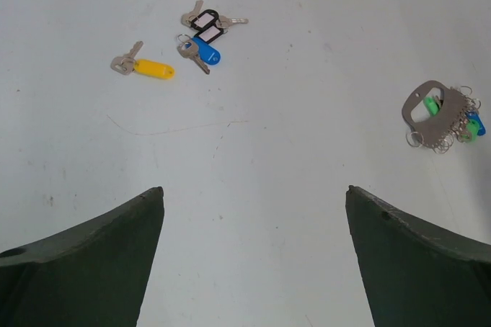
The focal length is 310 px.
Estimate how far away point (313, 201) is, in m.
0.390
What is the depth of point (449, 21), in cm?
60.0
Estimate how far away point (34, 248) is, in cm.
7.8
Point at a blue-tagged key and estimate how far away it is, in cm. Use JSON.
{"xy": [208, 52], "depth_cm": 40.7}
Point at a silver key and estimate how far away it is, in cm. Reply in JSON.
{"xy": [189, 47], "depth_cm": 40.4}
